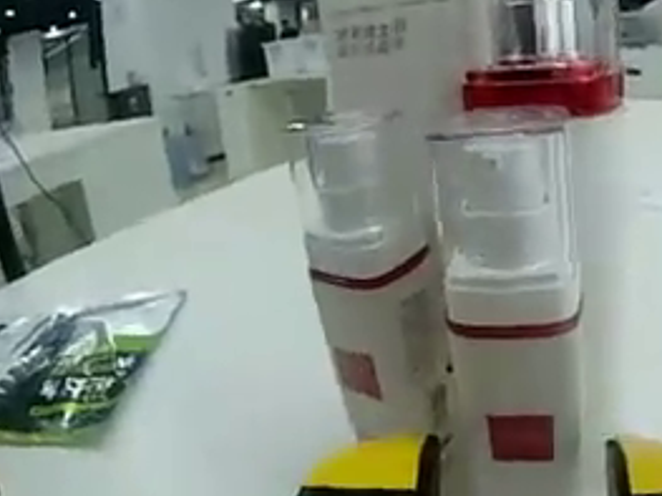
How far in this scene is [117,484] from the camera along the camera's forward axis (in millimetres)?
202

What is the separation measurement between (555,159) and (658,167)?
422mm

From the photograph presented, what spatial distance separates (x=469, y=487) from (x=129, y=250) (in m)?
0.41

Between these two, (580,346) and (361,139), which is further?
(361,139)

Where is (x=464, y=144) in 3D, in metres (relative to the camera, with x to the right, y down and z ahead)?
(0.025, -0.020, 0.099)

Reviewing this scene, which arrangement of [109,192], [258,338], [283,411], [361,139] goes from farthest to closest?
[109,192] → [258,338] → [283,411] → [361,139]

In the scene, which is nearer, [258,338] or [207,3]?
[258,338]

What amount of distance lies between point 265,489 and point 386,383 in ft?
0.26

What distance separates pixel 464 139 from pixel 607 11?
52 mm

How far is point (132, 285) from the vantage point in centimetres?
40.1

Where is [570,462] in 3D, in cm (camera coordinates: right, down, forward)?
(5.3, 5.2, 11.0)

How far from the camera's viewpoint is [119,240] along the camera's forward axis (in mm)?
518

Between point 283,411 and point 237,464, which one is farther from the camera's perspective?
point 283,411

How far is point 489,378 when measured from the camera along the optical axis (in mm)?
107

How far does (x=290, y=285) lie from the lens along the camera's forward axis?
35.0 cm

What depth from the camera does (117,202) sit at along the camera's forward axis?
1.96 metres

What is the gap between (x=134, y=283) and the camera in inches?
15.85

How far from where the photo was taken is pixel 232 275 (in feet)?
1.25

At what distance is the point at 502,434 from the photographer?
0.366ft

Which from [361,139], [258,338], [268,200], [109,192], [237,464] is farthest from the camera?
[109,192]

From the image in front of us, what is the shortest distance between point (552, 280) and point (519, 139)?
0.03 meters

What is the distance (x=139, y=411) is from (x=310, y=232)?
16.4 cm

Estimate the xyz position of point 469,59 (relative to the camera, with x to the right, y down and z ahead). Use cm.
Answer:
(3.5, -5.0, 13.1)
